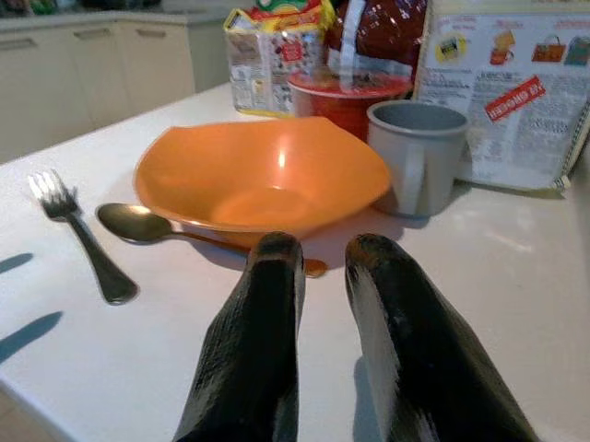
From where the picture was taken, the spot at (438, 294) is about 7.1 cm away.
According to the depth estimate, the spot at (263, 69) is 51.0 cm from the camera.
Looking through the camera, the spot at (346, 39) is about 43.8 cm away.
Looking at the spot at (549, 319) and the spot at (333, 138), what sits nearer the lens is the spot at (549, 319).
